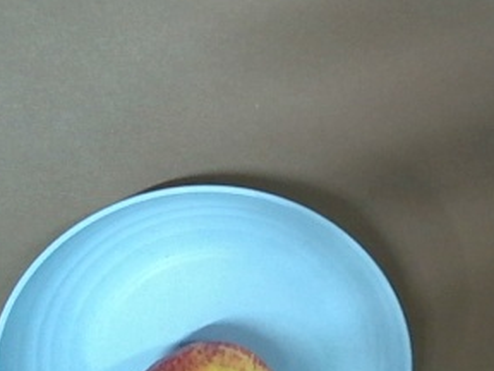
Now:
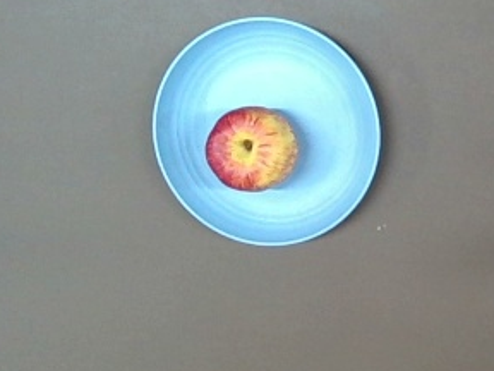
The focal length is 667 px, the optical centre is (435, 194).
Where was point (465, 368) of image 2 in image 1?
out of view
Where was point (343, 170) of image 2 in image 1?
[357, 366]
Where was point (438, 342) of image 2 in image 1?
out of view
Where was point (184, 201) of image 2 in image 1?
out of view
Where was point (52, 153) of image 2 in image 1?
out of view
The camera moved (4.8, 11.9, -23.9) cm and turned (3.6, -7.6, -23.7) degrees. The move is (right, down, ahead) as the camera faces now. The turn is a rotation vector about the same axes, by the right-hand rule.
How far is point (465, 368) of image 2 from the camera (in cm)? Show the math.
Same point in image 1: out of view, so can't triangulate
Estimated depth ≈ 63.6 cm
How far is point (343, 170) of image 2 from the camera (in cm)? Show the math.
Same point in image 1: (357, 366)
Lens distortion: small
Corrected for the turn = (357, 366) rotated by (-3.6, 7.6, 23.7) degrees = (372, 379)
Disparity in y = 379 - 170 = 209 px
Pixels from centre = 379 - 194 = 185 px
Depth = (focal length * move down - pixels from centre * move ahead) / disparity = (667 * 11.9 - 185 * (-23.9)) / 209 = (7937.3 - (-4421.5)) / 209 = 12358.8 / 209 = 59.1 cm
